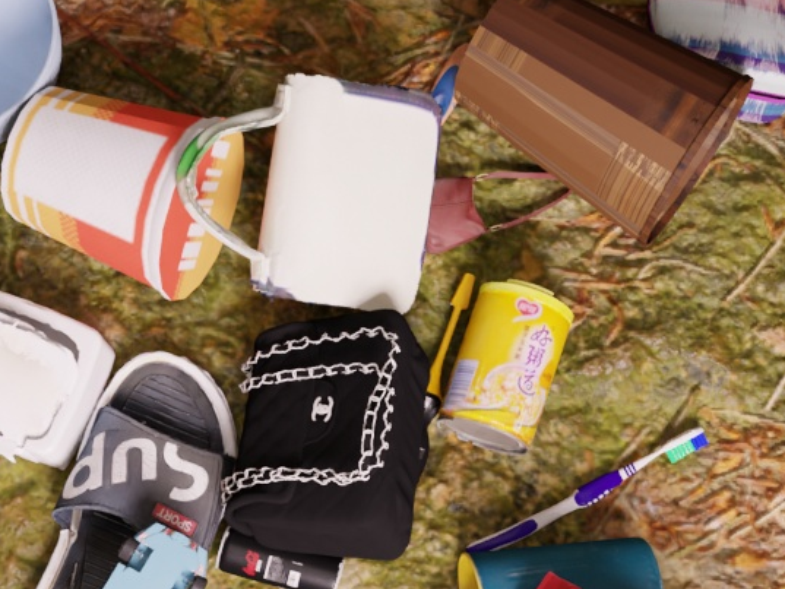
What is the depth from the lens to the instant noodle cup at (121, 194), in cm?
89.1
